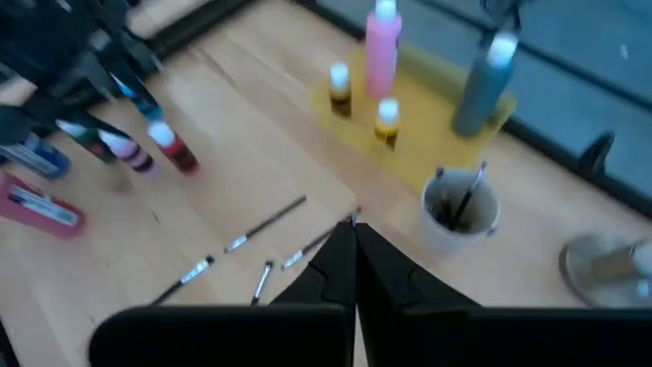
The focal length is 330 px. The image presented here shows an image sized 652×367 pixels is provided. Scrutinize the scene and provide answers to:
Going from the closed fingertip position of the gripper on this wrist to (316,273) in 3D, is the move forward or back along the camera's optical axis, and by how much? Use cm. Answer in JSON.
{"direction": "back", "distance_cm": 3.9}

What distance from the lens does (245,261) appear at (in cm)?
46.0

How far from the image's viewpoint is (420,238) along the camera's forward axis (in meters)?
0.455

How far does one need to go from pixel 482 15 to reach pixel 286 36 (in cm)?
163.1

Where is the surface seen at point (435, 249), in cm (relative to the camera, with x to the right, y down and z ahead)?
(14.5, 8.9, 43.2)

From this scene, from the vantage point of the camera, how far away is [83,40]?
332 millimetres

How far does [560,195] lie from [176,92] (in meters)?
0.661

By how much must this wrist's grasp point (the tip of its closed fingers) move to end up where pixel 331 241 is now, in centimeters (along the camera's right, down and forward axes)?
(-0.9, -0.2, -2.0)

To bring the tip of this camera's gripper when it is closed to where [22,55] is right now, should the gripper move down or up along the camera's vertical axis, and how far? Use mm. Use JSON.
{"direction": "up", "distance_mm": 133}

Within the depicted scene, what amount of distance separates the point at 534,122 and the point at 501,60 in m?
1.357

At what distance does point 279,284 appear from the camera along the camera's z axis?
1.448 feet

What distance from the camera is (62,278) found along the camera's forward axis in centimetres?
46.9

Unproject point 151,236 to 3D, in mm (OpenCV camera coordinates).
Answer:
(-257, 82, 489)

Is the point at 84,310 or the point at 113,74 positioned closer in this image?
the point at 113,74

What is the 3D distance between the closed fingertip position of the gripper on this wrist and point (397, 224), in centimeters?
37.2

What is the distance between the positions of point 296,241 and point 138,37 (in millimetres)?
534

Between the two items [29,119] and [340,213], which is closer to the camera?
[29,119]

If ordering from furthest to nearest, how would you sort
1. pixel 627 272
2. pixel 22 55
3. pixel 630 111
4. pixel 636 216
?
pixel 630 111
pixel 636 216
pixel 627 272
pixel 22 55

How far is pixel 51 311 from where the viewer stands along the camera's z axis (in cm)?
44.9

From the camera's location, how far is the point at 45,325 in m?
0.441

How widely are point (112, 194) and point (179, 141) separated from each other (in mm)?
158

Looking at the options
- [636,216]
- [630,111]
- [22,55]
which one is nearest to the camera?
[22,55]

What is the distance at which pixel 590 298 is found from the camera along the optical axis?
1.277 feet

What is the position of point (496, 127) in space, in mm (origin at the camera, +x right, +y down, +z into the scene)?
(253, -78, 483)

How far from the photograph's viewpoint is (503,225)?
45.4 centimetres

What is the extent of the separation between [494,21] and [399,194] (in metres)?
1.688

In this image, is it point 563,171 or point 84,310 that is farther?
point 563,171
